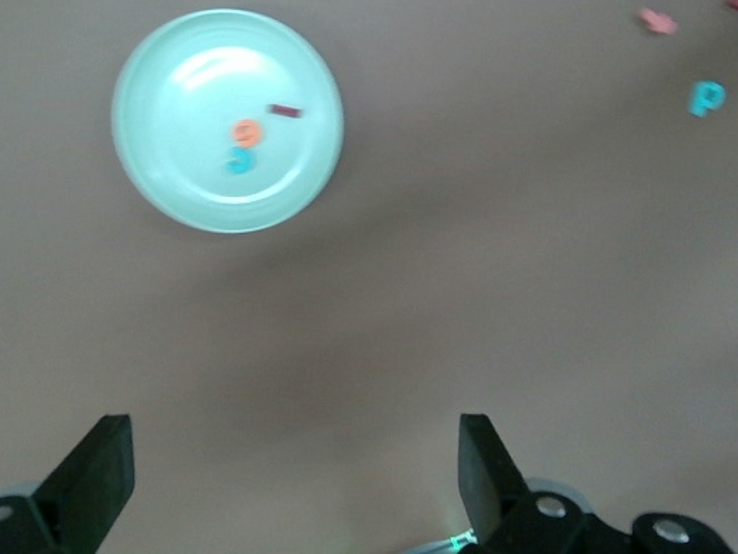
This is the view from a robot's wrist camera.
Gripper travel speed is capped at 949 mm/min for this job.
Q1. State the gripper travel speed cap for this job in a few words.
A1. 949 mm/min

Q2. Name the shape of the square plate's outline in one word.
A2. Round

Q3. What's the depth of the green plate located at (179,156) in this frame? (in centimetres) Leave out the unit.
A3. 51.2

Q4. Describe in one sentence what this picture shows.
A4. A robot gripper's two dark fingers reach in over a plain greyish-brown surface with a pale turquoise plate holding small colourful pieces, and a few more pieces lie at the upper right.

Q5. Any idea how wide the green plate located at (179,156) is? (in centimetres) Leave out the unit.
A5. 20.3

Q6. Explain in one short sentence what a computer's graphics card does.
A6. It processes and renders images for display on a screen.

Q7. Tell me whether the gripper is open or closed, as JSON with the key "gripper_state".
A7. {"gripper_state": "open"}

